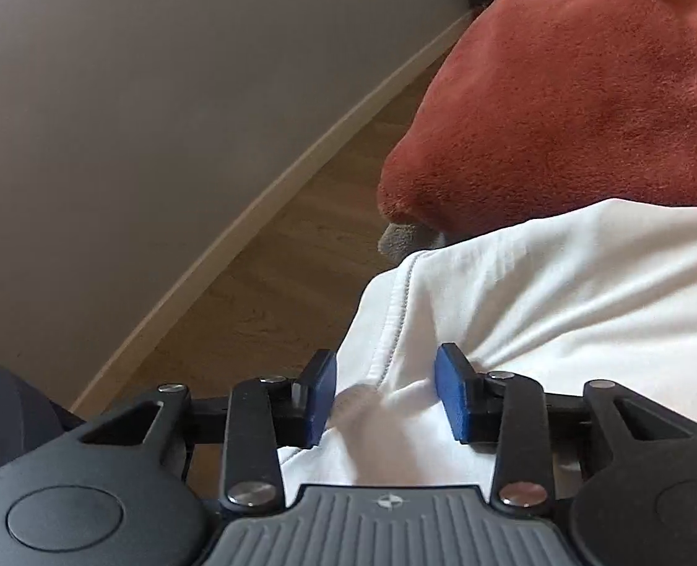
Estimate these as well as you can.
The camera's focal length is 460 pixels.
Which is the more distant of the rust fleece garment at (x=634, y=84) and the white garment at (x=634, y=307)? Answer in a sentence.

Between the rust fleece garment at (x=634, y=84) and the white garment at (x=634, y=307), the one lying at greater depth is the rust fleece garment.

Which is the more distant of the point at (x=376, y=213) and the point at (x=490, y=200)? Answer in a sentence.

Between the point at (x=376, y=213) and the point at (x=490, y=200), the one lying at greater depth is the point at (x=376, y=213).

Which is the more distant of the grey wall at (x=170, y=84) and the point at (x=519, y=100)? Answer in a sentence.

Between the grey wall at (x=170, y=84) and the point at (x=519, y=100), the one lying at greater depth is the grey wall at (x=170, y=84).

Which is the more distant of the point at (x=473, y=429) and the point at (x=501, y=333)? Answer in a sentence.

Between the point at (x=473, y=429) and the point at (x=501, y=333), the one lying at greater depth is the point at (x=501, y=333).

Which is the more distant of the point at (x=238, y=415) and the point at (x=226, y=259)? Answer in a sentence.

Between the point at (x=238, y=415) and the point at (x=226, y=259), the one lying at greater depth is the point at (x=226, y=259).

Any idea how far the white garment at (x=634, y=307) is from the grey wall at (x=170, y=84) in inches? No need to be exact. Answer in a sentence.

The distance of the white garment at (x=634, y=307) from the grey wall at (x=170, y=84) is about 37 inches.

